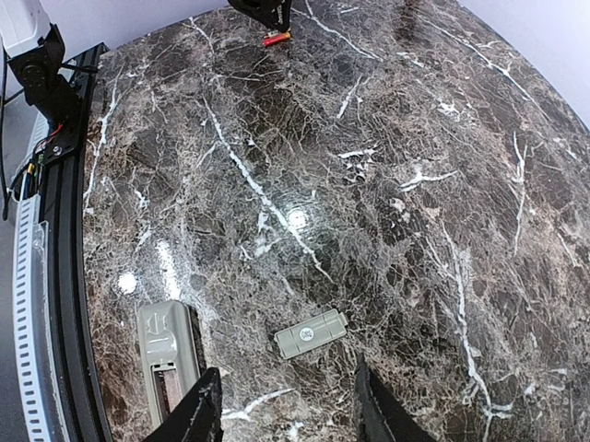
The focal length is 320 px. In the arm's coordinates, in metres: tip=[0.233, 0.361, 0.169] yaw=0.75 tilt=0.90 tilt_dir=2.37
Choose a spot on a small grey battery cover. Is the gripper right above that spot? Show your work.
Small grey battery cover: at (326, 327)
Going straight down, the gripper lands at: (300, 371)
Offset right in the image ≈ 0.021 m
Offset up in the image ≈ 0.036 m
Image right, in the arm's axes = (cos(yaw), sin(yaw)) = (cos(0.75), sin(0.75)) = (0.732, 0.682)
Image up, in the arm's axes = (-sin(yaw), cos(yaw)) = (-0.682, 0.732)
Move = offset right × image right + offset up × image up = 0.021 × (0.732, 0.682) + 0.036 × (-0.682, 0.732) = (-0.009, 0.041) m
Target = tip + move = (0.233, 0.361) + (-0.009, 0.041) = (0.224, 0.402) m
Length of the move = √((-0.009)² + 0.041²) = 0.042 m
Lined up (within 0.02 m)? 0.042 ≥ 0.02, so no
